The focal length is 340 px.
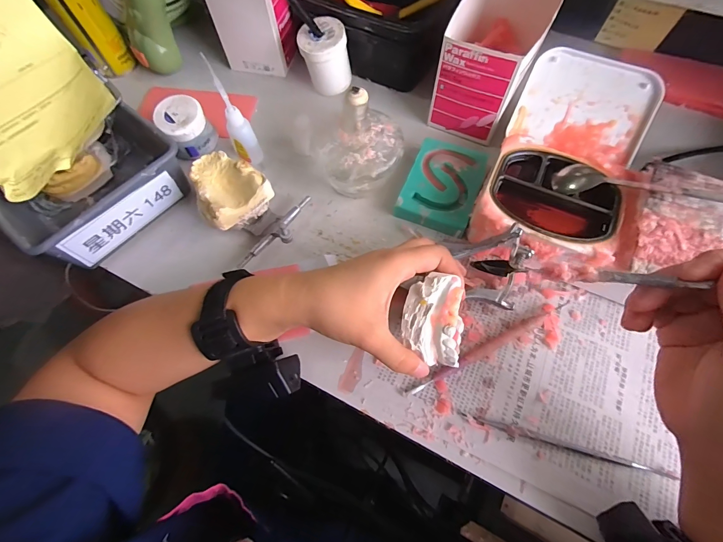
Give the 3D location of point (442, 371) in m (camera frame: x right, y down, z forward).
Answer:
(0.071, 0.088, 0.296)

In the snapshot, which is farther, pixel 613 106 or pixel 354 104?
pixel 613 106

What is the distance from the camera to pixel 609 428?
278mm

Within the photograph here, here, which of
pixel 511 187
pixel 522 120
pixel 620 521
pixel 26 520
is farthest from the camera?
pixel 522 120

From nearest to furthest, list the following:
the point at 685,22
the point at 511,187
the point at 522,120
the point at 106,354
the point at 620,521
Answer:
1. the point at 620,521
2. the point at 106,354
3. the point at 511,187
4. the point at 522,120
5. the point at 685,22

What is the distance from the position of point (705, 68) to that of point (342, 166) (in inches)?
19.82

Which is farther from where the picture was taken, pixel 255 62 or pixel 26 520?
pixel 255 62

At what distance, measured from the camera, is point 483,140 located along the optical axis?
40.4 cm

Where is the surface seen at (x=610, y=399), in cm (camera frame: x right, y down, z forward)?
(21.1, 10.9, 28.7)

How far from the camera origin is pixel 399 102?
0.45m

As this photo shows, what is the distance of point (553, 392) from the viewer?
289 millimetres

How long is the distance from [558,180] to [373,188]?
185 millimetres

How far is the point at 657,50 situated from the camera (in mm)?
462

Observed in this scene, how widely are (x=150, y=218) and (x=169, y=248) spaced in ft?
0.14

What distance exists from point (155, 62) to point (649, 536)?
2.259 ft

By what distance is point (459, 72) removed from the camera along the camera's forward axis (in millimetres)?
352

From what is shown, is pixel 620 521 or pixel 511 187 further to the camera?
pixel 511 187

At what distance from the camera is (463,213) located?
1.120 feet

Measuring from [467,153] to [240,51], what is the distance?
13.12 inches

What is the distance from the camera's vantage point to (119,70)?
47.4cm

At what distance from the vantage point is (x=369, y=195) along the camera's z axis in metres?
0.37

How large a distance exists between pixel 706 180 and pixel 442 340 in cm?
27.9

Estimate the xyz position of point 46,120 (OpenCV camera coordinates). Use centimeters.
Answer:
(-32.9, -15.7, 35.3)
